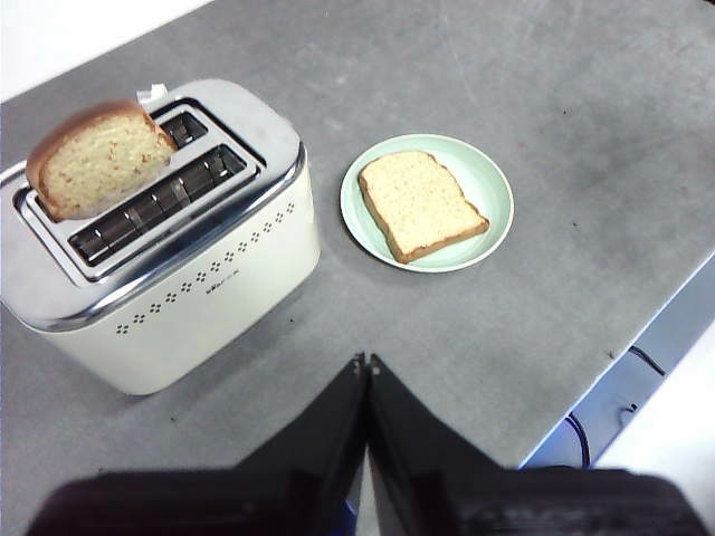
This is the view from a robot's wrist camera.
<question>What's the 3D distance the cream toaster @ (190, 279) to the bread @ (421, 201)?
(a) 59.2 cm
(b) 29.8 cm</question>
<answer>b</answer>
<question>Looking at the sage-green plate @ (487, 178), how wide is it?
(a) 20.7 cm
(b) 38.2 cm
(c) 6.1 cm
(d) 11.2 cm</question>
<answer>a</answer>
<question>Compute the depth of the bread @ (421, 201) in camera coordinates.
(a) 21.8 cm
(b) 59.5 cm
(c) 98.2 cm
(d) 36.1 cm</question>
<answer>b</answer>
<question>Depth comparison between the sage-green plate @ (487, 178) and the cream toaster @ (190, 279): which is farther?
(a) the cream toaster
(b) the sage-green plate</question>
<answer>b</answer>
